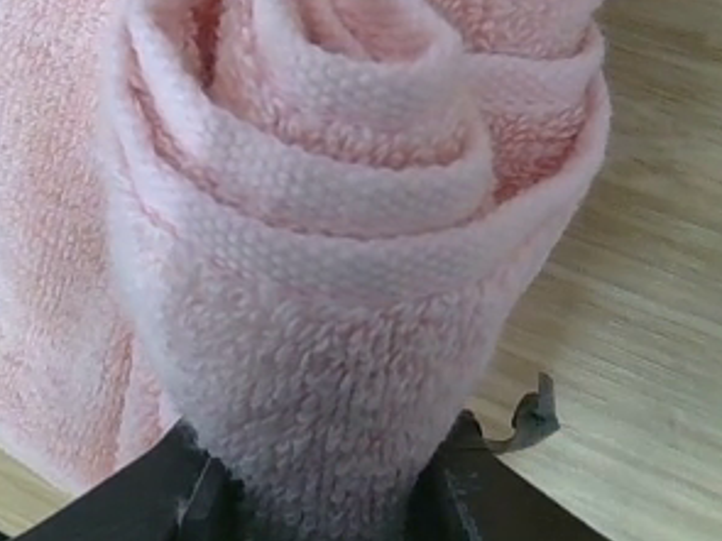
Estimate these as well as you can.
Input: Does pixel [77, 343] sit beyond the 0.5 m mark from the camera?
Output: No
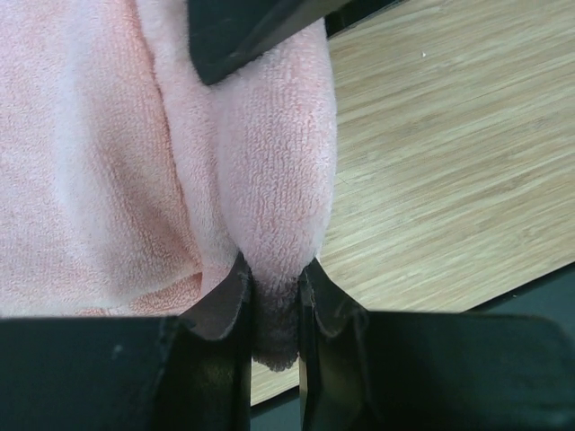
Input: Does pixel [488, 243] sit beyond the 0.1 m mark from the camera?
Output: Yes
